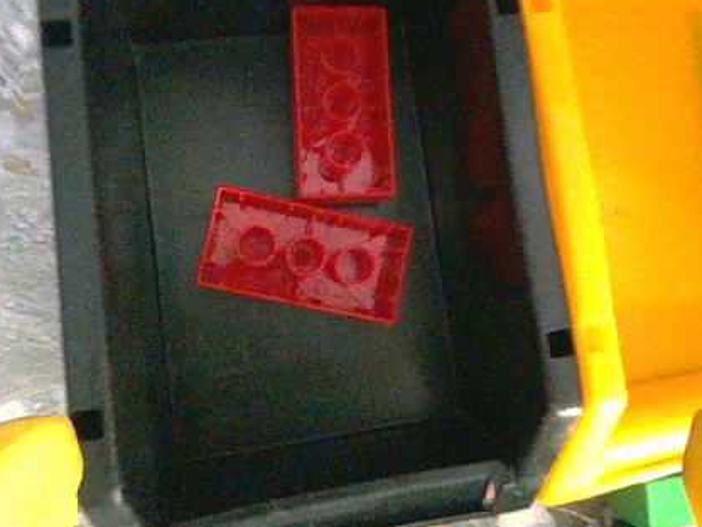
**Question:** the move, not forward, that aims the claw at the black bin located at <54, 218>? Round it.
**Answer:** 7 cm to the left; 0 cm up

